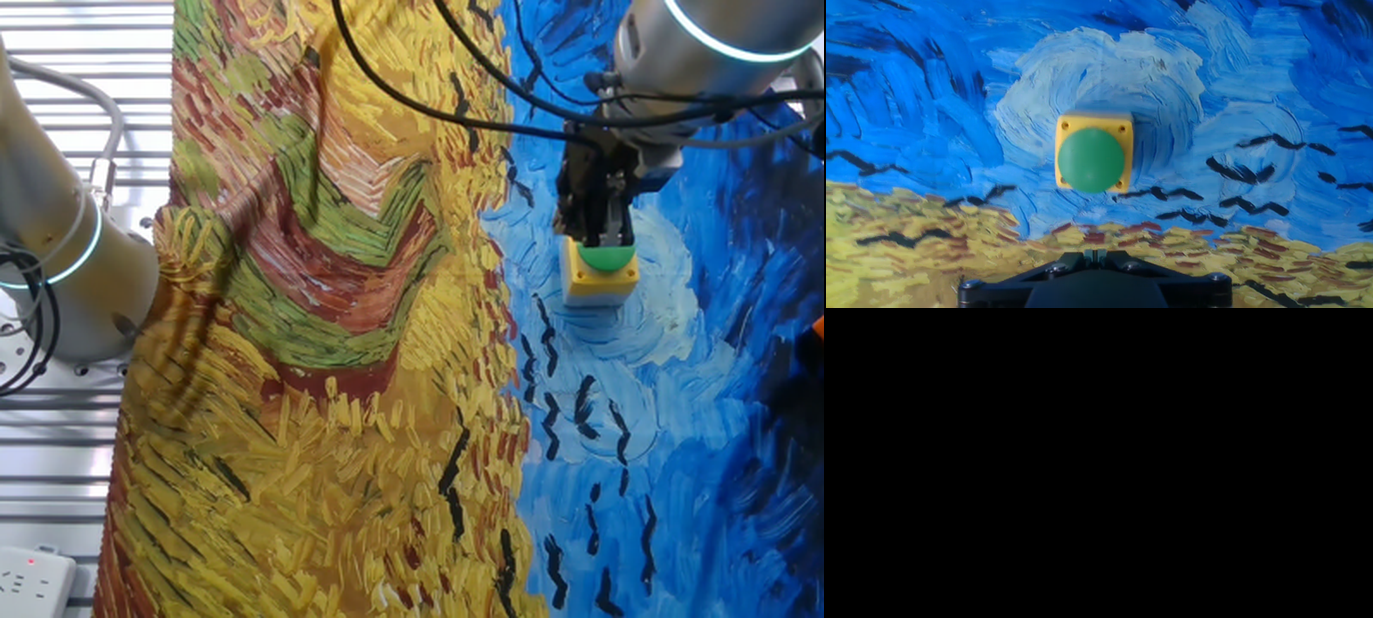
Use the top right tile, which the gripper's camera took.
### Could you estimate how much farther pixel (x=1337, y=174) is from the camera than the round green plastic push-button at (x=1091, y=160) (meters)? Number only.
0.070

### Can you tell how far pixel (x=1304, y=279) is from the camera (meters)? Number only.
0.437

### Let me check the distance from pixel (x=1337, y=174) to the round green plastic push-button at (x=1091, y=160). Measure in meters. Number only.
0.267

